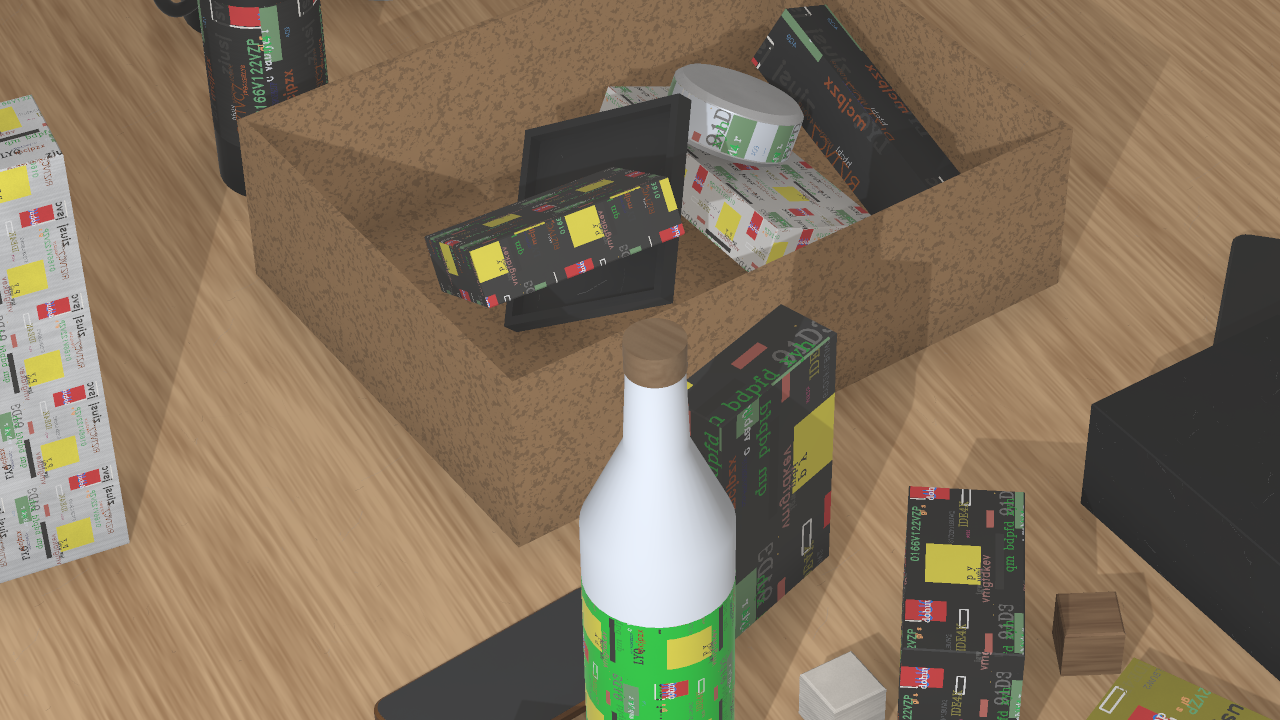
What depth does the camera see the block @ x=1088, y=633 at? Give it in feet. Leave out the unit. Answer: 5
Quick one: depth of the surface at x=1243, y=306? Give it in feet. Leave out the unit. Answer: 6
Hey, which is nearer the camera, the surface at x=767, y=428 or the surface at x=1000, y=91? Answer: surface at x=767, y=428
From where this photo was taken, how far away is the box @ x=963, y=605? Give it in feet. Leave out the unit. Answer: 5
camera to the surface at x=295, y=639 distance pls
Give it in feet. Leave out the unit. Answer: 6
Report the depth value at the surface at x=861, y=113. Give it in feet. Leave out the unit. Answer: 6
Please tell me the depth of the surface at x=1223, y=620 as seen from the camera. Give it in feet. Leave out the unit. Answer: 6
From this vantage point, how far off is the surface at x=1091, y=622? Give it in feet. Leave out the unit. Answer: 5
